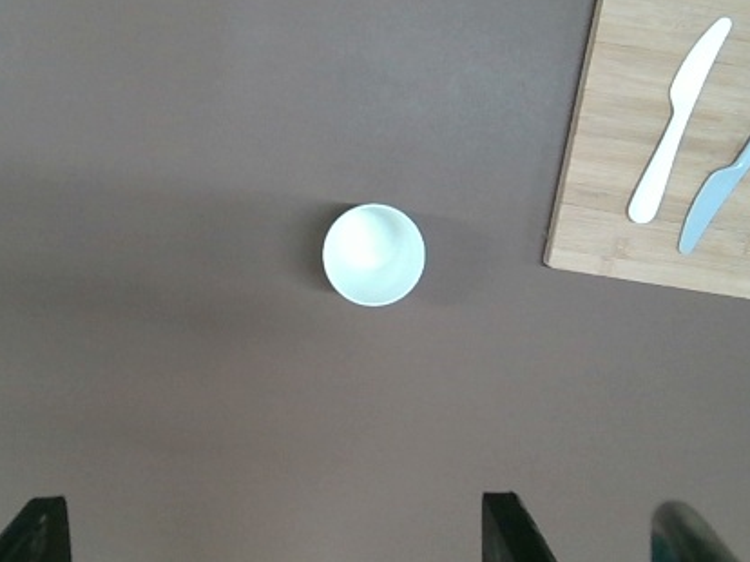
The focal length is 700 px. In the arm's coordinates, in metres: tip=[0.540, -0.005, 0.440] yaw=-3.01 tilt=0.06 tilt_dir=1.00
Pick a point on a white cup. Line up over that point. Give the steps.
White cup: pixel (375, 247)
Where the gripper would land: (323, 235)
Error right in the picture ≈ 0.044 m
Error up in the picture ≈ -0.008 m
Picture right, in the arm's axes = (cos(yaw), sin(yaw)) = (cos(-3.01), sin(-3.01)) = (-0.991, -0.131)
Picture up, in the arm's axes = (-sin(yaw), cos(yaw)) = (0.131, -0.991)
Move = error right · picture right + error up · picture up = 0.044 · (-0.991, -0.131) + (-0.008) · (0.131, -0.991) = (-0.045, 0.002) m
Target = tip + move = (0.540, -0.005) + (-0.045, 0.002) = (0.495, -0.003) m
Length of the move = √((-0.045)² + 0.002²) = 0.045 m
Lined up before the move (within 0.02 m)? 0.045 ≥ 0.02, so no
